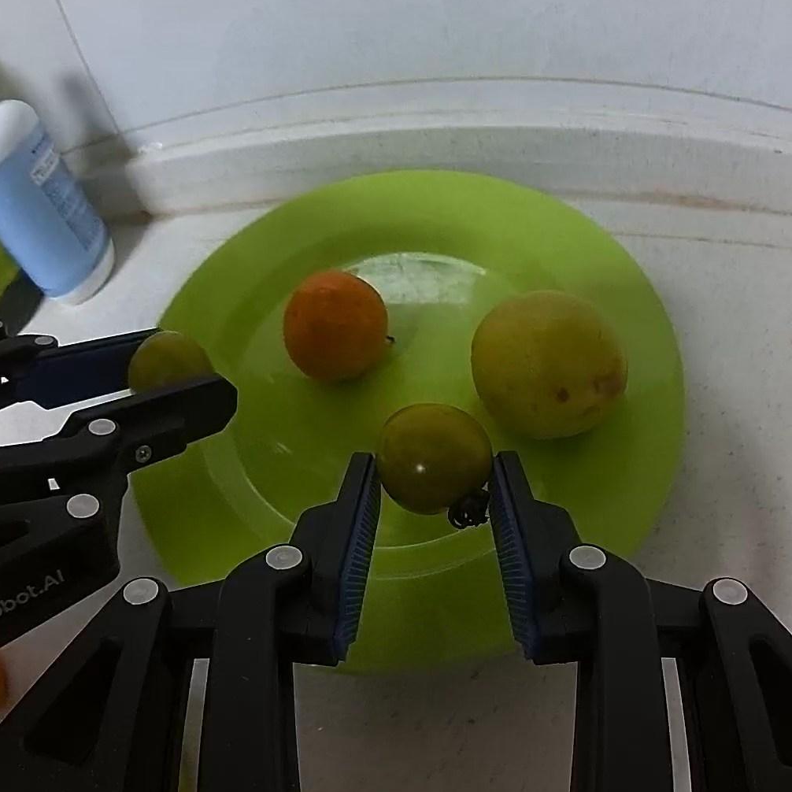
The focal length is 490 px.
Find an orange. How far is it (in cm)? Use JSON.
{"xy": [337, 317], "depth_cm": 16.7}
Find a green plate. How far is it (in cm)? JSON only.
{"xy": [446, 243], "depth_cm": 22.4}
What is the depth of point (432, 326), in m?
0.201
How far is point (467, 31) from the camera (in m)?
0.194
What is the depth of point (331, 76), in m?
0.220
